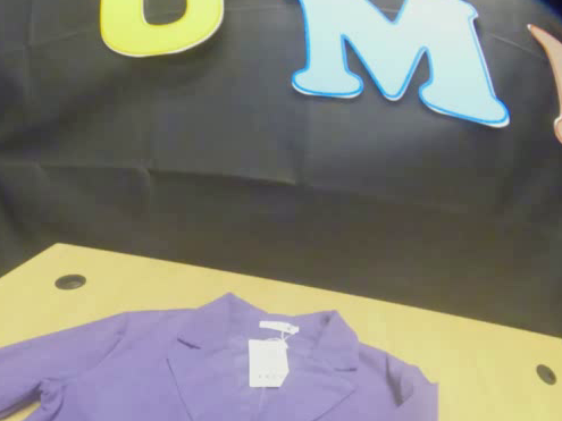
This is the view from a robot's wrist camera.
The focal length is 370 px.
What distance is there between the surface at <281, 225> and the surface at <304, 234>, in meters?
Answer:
~0.043 meters
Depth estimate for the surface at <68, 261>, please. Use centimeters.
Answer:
~57.0 centimeters
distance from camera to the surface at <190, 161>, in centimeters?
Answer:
~63.2 centimeters
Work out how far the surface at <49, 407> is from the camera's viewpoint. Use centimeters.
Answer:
~23.4 centimeters
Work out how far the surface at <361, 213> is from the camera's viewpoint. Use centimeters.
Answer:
~59.1 centimeters
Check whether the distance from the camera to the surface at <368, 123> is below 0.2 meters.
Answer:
no
